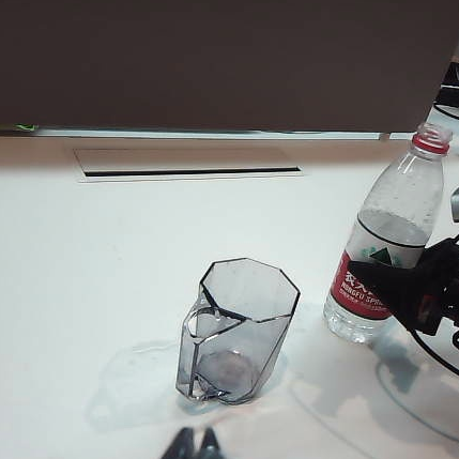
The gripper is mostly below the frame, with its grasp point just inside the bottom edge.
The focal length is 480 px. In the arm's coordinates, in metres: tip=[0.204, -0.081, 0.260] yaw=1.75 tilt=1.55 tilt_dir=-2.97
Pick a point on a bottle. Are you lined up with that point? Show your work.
Bottle: pixel (387, 235)
Going straight down, the gripper lands: below the picture
Offset right in the picture ~ 0.152 m
Offset up in the picture ~ 0.318 m
Picture right, in the arm's axes = (cos(yaw), sin(yaw)) = (cos(1.75), sin(1.75)) = (-0.178, 0.984)
Picture up, in the arm's axes = (-sin(yaw), cos(yaw)) = (-0.984, -0.178)
Move = offset right * picture right + offset up * picture up = 0.152 * (-0.178, 0.984) + 0.318 * (-0.984, -0.178) = (-0.340, 0.093) m
Target = tip + move = (0.204, -0.081) + (-0.340, 0.093) = (-0.136, 0.012) m
Distance to move = sqrt((-0.340)**2 + 0.093**2) = 0.352 m
Lined up (within 0.02 m)? 0.352 >= 0.02, so no
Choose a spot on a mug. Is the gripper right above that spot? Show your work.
Mug: pixel (235, 332)
Going straight down, the gripper lands: below the picture
Offset right in the picture ~ 0.025 m
Offset up in the picture ~ 0.213 m
Picture right, in the arm's axes = (cos(yaw), sin(yaw)) = (cos(1.75), sin(1.75)) = (-0.178, 0.984)
Picture up, in the arm's axes = (-sin(yaw), cos(yaw)) = (-0.984, -0.178)
Move = offset right * picture right + offset up * picture up = 0.025 * (-0.178, 0.984) + 0.213 * (-0.984, -0.178) = (-0.214, -0.013) m
Target = tip + move = (0.204, -0.081) + (-0.214, -0.013) = (-0.010, -0.094) m
Distance to move = sqrt((-0.214)**2 + (-0.013)**2) = 0.214 m
Lined up (within 0.02 m)? 0.214 >= 0.02, so no
